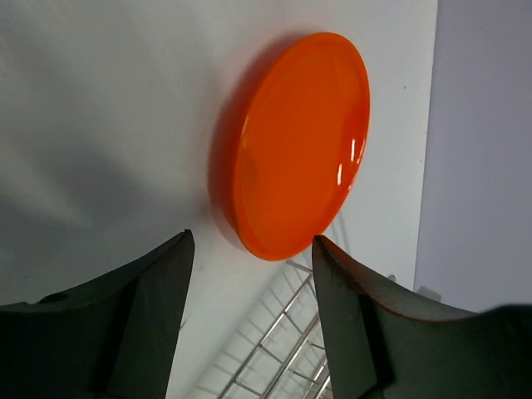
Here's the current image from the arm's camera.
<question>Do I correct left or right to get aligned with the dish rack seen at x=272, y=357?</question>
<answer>right</answer>
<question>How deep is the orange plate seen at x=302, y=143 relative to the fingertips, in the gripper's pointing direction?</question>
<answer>0.092 m</answer>
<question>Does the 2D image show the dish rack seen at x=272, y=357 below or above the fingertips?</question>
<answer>below</answer>
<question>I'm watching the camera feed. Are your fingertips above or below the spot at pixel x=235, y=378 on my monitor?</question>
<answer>above</answer>
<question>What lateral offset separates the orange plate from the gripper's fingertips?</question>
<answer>right 0.030 m</answer>
